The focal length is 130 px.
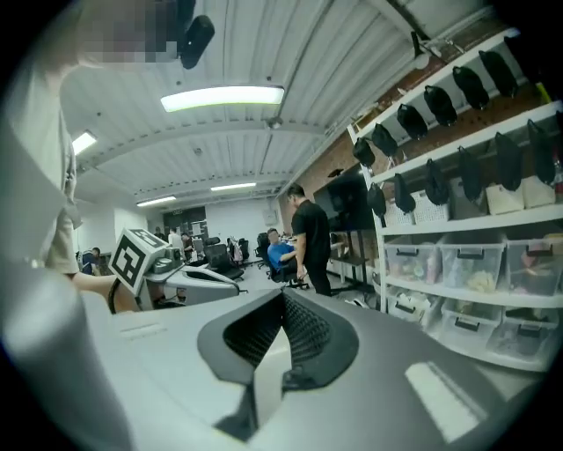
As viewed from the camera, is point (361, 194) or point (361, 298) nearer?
point (361, 194)

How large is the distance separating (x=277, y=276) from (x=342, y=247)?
1.23m

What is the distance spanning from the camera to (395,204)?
0.82 meters

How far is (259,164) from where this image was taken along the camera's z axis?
312.2 cm

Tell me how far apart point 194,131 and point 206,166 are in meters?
1.39

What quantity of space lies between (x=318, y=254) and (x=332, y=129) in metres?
1.96

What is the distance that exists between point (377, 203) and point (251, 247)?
4548 millimetres

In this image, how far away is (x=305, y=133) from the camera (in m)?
2.00

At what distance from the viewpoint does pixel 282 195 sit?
15.708ft

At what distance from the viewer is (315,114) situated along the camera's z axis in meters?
1.79

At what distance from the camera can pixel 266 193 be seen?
15.928 ft

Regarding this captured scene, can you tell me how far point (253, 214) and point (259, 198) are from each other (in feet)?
2.13

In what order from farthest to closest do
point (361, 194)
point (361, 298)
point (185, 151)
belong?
point (185, 151) > point (361, 298) > point (361, 194)

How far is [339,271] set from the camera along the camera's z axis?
2.39 meters

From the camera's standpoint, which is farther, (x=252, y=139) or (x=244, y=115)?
(x=252, y=139)

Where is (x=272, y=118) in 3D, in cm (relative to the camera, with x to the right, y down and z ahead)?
(-14.3, -132.7, 142.1)

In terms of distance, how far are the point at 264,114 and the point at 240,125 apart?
0.40m

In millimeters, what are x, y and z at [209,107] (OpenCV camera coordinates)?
(-979, -1534, 1293)

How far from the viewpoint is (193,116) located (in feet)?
4.37

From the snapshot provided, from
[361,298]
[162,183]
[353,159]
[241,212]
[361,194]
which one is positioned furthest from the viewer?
[241,212]

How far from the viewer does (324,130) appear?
2.11 m

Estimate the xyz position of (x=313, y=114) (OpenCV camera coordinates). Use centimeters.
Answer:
(49.8, -179.7, 181.3)
